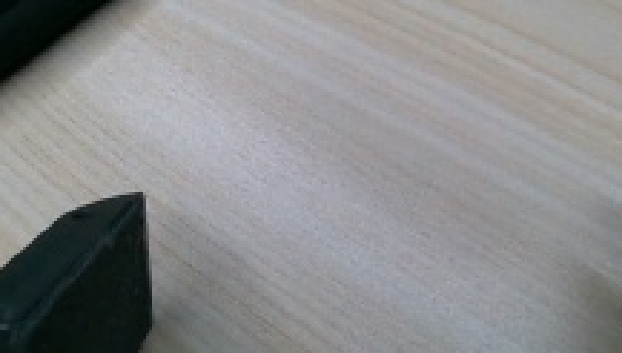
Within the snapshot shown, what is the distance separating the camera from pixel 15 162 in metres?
0.121

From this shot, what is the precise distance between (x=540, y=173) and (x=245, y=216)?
56 mm

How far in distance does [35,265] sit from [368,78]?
0.258 ft

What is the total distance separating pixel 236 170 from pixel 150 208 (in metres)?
0.017

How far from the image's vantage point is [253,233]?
0.370ft

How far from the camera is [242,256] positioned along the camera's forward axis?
0.111 m

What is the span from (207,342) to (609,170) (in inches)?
3.16

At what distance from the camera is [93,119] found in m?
0.126

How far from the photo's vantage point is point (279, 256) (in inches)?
4.36

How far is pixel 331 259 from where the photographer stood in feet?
0.362

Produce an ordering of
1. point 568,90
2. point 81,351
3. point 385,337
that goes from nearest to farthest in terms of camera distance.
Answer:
1. point 81,351
2. point 385,337
3. point 568,90

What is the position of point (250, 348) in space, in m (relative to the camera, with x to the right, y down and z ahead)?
(-0.010, 0.028, 0.103)

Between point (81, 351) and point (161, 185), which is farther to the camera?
point (161, 185)

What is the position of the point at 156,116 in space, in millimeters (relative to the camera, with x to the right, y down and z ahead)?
(-31, -12, 125)

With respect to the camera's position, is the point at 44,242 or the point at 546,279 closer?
the point at 44,242

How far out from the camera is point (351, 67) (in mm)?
130

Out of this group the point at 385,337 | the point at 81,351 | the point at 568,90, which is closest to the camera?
the point at 81,351

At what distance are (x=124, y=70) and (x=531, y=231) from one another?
87 millimetres

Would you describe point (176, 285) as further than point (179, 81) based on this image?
No

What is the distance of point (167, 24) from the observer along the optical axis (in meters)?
0.136

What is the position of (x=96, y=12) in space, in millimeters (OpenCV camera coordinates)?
(-47, -36, 139)

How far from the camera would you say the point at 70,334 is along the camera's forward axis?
66mm
